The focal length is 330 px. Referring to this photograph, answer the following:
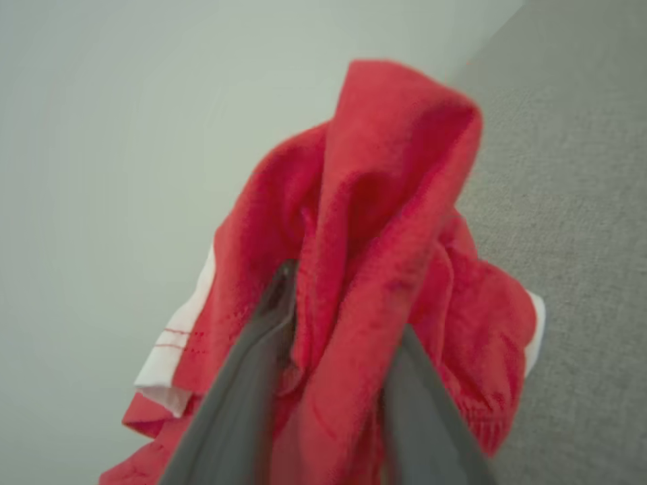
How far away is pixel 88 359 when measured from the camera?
0.367 metres

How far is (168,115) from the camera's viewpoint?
364mm

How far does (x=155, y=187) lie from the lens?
37.2cm

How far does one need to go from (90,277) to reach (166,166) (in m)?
0.147

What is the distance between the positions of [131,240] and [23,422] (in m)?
0.229

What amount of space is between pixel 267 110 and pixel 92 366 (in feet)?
1.210

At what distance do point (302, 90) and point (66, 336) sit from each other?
40.4 cm

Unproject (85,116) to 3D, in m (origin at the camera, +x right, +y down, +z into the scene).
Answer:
(-0.237, -0.127, 0.322)

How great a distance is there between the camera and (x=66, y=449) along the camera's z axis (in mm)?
368

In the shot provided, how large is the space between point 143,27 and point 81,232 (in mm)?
221

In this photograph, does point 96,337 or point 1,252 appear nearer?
point 1,252

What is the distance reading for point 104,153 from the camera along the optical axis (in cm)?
33.9

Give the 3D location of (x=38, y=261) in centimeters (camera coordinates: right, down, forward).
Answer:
(-28.8, 1.9, 32.3)

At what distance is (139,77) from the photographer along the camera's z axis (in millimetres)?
338

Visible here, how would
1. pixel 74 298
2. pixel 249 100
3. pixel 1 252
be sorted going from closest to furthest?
1. pixel 1 252
2. pixel 74 298
3. pixel 249 100

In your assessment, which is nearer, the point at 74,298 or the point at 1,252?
the point at 1,252

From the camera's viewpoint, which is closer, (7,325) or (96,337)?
(7,325)

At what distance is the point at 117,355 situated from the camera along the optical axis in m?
0.381

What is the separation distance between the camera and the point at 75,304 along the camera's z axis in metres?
0.350

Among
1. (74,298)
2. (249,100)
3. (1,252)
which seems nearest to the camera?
(1,252)

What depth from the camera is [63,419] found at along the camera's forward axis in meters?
0.363

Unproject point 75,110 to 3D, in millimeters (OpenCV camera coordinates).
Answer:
(-244, -131, 315)

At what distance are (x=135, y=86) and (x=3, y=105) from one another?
11.6cm
